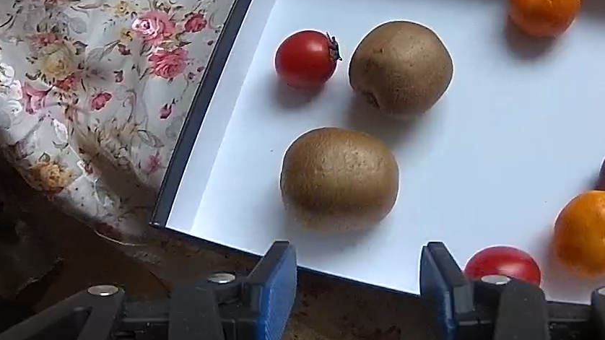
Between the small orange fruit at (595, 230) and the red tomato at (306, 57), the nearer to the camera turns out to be the small orange fruit.
